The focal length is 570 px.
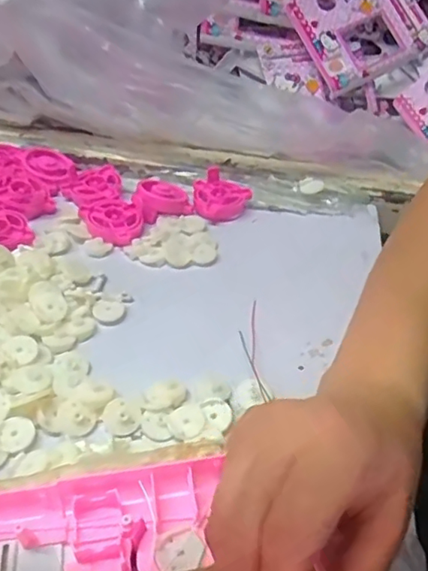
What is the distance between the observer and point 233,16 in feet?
2.134

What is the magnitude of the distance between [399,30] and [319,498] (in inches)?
22.57

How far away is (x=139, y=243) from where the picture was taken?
48.9cm

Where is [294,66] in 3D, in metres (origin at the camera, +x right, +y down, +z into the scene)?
(0.089, -0.239, 0.630)

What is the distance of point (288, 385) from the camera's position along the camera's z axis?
386 mm

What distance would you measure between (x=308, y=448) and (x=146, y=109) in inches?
16.38

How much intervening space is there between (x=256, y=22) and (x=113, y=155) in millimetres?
244

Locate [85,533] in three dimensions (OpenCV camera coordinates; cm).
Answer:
(-6.2, 12.0, 27.4)

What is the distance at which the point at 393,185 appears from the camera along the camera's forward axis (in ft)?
1.850

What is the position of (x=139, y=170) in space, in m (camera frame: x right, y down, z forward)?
(-0.074, -0.115, 0.582)

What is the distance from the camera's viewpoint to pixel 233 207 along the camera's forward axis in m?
0.530

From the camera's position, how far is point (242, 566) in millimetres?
200

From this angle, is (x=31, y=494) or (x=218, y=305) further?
(x=218, y=305)

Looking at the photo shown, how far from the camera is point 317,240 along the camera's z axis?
519 mm

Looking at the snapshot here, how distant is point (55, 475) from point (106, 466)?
2.5 centimetres

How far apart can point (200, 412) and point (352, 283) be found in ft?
0.618

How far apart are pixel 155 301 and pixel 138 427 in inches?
4.68

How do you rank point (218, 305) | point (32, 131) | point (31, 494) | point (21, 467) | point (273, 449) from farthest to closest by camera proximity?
point (32, 131) > point (218, 305) > point (21, 467) > point (31, 494) > point (273, 449)

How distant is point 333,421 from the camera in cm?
20.8

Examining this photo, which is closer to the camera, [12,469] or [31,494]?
[31,494]

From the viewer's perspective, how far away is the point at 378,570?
0.207 m

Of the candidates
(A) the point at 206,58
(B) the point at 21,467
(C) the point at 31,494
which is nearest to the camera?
(C) the point at 31,494

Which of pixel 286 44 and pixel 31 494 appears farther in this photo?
pixel 286 44
